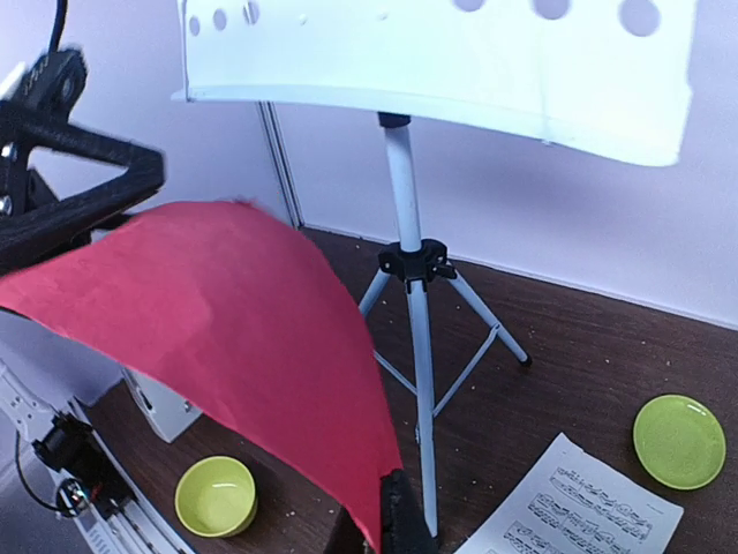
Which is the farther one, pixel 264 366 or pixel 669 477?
pixel 669 477

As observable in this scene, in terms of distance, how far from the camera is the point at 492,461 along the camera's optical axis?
1.480 ft

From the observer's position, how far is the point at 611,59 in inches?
5.45

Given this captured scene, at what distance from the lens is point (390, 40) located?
0.198 metres

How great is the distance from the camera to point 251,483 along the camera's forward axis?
1.366ft

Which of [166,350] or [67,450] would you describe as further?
[67,450]

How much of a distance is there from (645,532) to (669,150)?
0.448 metres

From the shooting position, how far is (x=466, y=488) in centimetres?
42.8

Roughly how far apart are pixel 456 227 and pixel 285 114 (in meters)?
0.487

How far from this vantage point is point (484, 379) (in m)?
0.562

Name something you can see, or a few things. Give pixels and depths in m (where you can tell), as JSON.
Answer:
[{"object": "flat green plate", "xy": [678, 441], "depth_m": 0.392}, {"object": "red sheet", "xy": [230, 335]}]

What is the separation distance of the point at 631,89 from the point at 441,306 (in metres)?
0.583

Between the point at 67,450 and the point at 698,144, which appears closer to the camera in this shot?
the point at 67,450

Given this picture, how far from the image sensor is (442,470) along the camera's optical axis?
454 mm

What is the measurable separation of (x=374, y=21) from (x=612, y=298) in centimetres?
66.5

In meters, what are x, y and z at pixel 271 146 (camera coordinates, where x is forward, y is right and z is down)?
(0.938, -0.263, -0.326)

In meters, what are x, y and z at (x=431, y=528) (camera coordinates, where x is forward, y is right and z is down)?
(0.362, 0.062, 0.276)

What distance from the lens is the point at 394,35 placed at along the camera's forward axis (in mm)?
195
